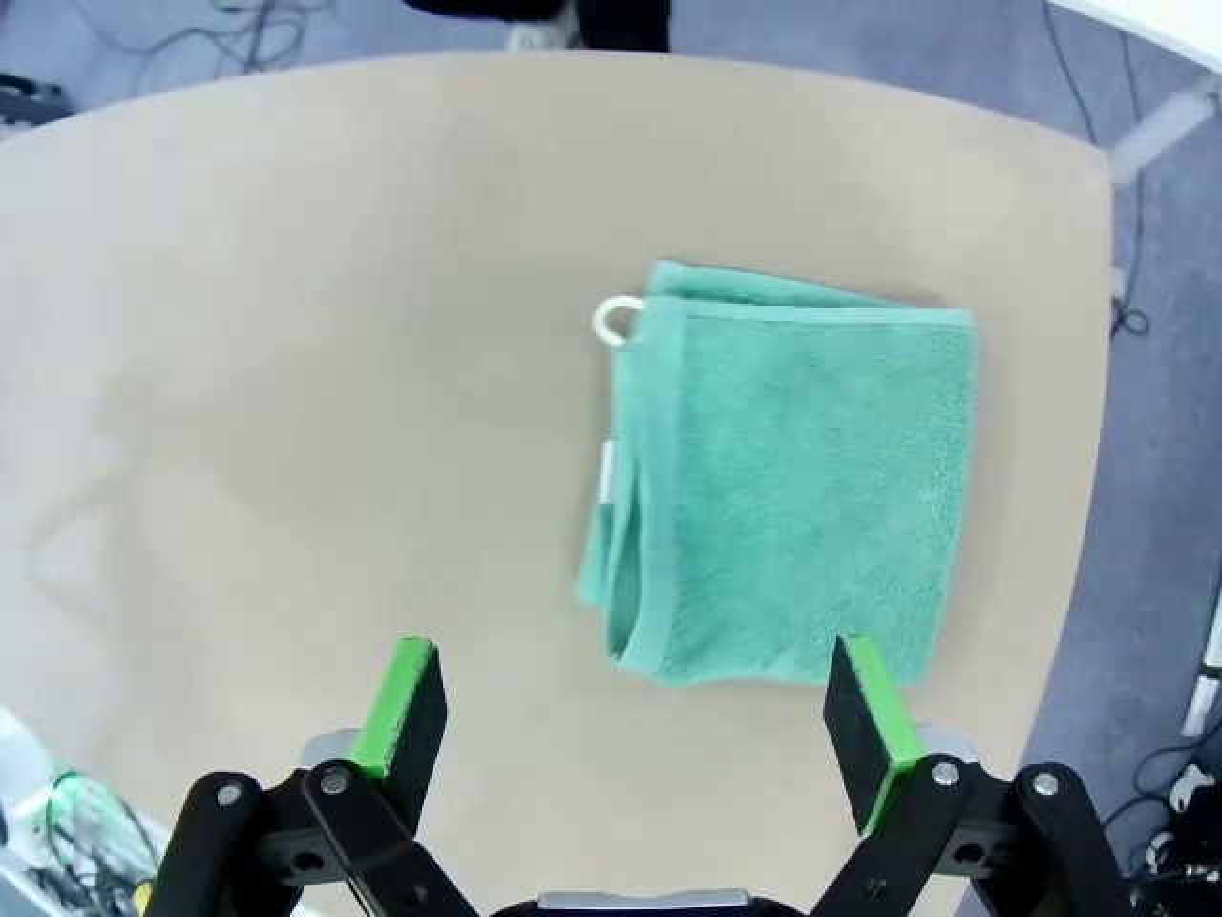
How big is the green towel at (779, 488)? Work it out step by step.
Physical span ≈ 19.7 cm
Opposite edges: (751, 677), (810, 282)
Apparent span = sqrt((810 - 751)^2 + (677 - 282)^2) = 399 px
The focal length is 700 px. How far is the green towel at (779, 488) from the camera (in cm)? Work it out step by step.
Depth = focal length * physical span / apparent span = 700 * 19.7 / 399 = 34.6 cm
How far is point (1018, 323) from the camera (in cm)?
31.8
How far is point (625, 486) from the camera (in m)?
0.327
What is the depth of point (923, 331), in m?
0.304
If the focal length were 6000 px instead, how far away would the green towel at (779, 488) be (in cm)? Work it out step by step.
Depth = focal length * physical span / apparent span = 6000 * 19.7 / 399 = 296.2 cm
